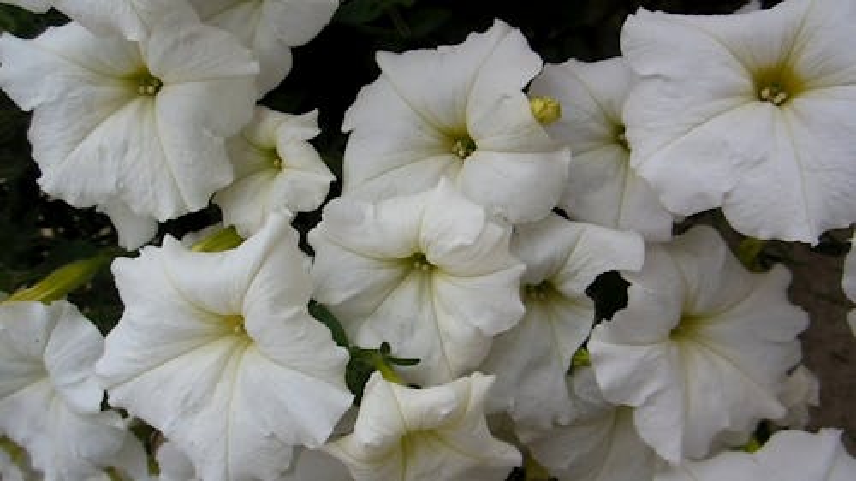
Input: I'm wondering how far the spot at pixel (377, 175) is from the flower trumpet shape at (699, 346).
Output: My estimate is 116mm.
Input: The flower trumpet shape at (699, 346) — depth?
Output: Depth: 554mm.
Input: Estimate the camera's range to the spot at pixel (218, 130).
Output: It's 544mm away.
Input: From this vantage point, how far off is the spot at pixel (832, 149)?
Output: Close to 506mm.
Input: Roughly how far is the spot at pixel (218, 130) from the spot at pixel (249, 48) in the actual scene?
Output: roughly 27mm
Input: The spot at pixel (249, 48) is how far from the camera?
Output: About 541mm from the camera.
